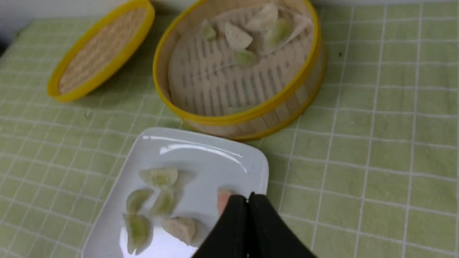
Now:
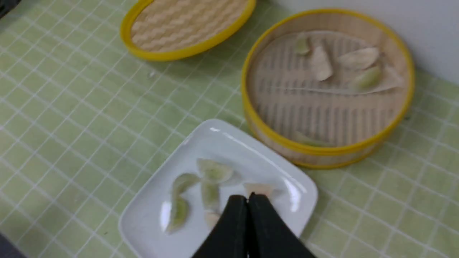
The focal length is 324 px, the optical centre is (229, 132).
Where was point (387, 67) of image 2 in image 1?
[297, 15]
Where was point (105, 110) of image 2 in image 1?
[54, 161]
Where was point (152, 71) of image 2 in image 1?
[88, 110]
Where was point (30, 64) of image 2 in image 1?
out of view
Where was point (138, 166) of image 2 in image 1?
[94, 201]
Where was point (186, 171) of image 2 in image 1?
[137, 187]
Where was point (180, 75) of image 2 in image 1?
[114, 102]
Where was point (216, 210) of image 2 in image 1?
[173, 216]
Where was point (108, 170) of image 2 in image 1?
[68, 216]
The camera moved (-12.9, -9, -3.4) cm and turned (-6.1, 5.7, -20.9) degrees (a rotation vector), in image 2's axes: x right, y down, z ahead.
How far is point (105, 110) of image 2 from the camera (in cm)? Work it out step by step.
Match in image 1: (54, 161)
Lens distortion: small
With the camera's turn undone = (54, 161) rotated by (6.1, -5.7, 20.9) degrees = (17, 53)
Disparity in x = 17 - 105 = -88 px
Pixels from centre = 17 - 229 = -212 px
Depth = (focal length · move right - pixels from centre · move ahead) / disparity = (324 · (-12.9) - (-212) · (-3.4)) / (-88) = (-4179.6 - 720.8) / (-88) = -4900.4 / (-88) = 55.7 cm
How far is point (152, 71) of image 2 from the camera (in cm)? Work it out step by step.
Match in image 1: (88, 110)
Lens distortion: small
With the camera's turn undone = (88, 110) rotated by (6.1, -5.7, 20.9) degrees = (70, 15)
Disparity in x = 70 - 152 = -82 px
Pixels from centre = 70 - 229 = -159 px
Depth = (focal length · move right - pixels from centre · move ahead) / disparity = (324 · (-12.9) - (-159) · (-3.4)) / (-82) = (-4179.6 - 540.6) / (-82) = -4720.2 / (-82) = 57.6 cm
